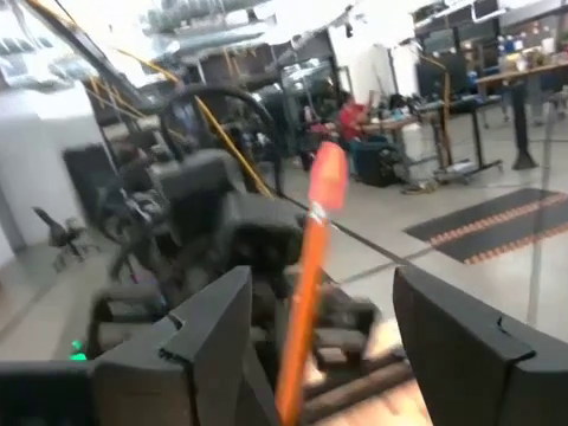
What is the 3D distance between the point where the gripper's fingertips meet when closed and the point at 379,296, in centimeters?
275.8

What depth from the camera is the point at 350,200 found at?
5.249 m

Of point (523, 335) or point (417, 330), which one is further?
point (417, 330)

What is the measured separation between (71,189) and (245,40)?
11.415ft

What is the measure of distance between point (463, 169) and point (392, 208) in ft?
4.119

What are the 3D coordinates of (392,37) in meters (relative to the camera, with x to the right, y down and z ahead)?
(1.673, -2.708, 5.888)

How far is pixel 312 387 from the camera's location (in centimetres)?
72.7

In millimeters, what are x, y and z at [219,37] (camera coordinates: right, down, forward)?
(-955, -2613, 5727)

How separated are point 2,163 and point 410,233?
578.4 centimetres

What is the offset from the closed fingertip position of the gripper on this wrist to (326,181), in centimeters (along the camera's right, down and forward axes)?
(0.5, -3.2, 4.3)

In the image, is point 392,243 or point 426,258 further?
point 392,243

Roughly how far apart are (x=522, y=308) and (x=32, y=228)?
6451mm

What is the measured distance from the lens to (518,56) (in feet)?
19.038

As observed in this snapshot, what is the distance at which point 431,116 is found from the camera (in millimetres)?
5067

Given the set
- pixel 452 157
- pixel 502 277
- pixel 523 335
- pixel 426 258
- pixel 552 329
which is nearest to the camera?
pixel 523 335

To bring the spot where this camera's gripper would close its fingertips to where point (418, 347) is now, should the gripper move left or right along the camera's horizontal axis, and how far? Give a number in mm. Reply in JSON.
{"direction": "right", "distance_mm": 20}

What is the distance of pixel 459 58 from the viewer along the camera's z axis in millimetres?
4570

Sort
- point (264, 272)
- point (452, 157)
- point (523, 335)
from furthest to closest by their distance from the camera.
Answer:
point (452, 157)
point (264, 272)
point (523, 335)

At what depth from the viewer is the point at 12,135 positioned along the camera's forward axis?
5.584m

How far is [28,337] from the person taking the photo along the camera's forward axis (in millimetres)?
3517

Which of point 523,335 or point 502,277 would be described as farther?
point 502,277

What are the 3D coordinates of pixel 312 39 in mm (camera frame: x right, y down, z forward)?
(457, -2708, 5998)

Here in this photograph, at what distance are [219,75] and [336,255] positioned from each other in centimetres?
382.5

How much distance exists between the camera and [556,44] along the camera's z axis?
19.074 feet

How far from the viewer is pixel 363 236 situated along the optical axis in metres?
3.932

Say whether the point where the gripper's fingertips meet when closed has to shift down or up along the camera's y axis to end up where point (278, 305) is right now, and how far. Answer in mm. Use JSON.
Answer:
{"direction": "down", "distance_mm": 42}

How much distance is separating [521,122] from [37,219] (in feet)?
22.854
